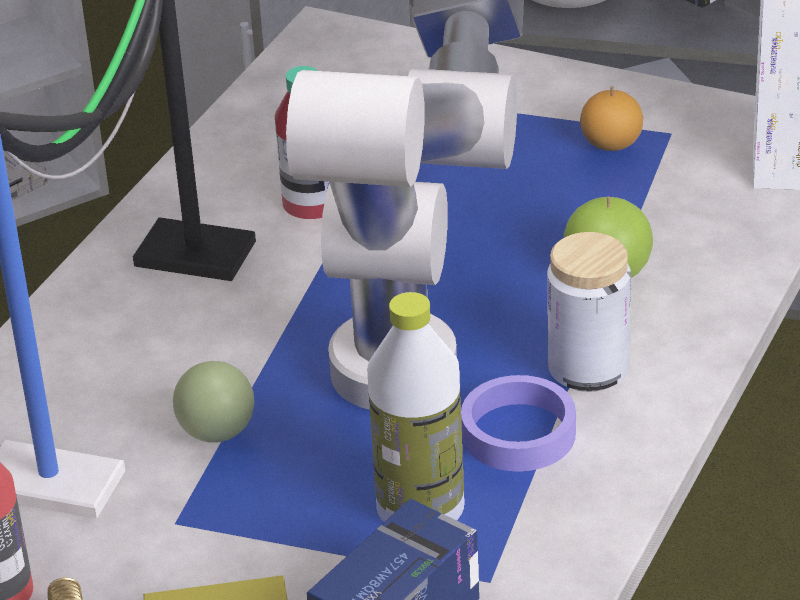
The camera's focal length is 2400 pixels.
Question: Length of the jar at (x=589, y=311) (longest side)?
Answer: 13 centimeters

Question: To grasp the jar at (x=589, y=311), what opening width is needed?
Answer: 7 centimeters

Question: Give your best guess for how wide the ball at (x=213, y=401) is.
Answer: 6 centimeters

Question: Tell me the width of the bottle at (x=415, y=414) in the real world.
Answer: 7 centimeters

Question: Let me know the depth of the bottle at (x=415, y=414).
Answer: 180 centimeters

